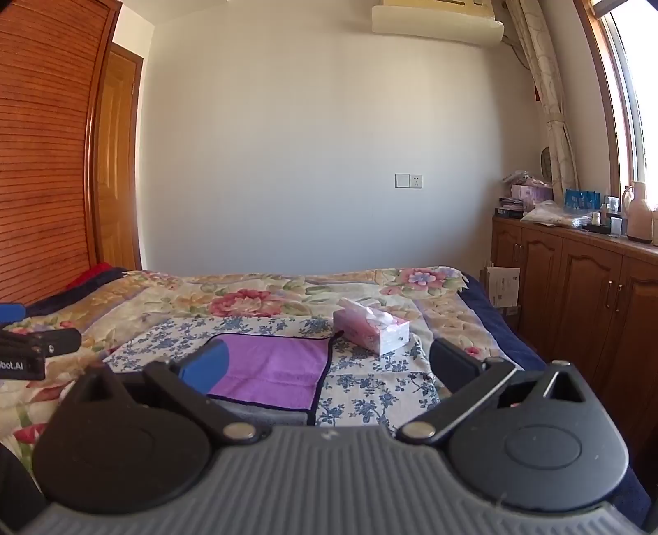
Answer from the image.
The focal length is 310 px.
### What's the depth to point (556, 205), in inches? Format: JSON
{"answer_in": 51.3}

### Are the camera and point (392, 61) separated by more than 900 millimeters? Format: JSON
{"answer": true}

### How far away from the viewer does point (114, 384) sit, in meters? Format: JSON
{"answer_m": 0.063}

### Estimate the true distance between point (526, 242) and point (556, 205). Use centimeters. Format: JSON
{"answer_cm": 28.2}

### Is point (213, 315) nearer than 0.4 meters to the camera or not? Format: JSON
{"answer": false}

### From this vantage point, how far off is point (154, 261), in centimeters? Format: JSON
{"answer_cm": 207.7}

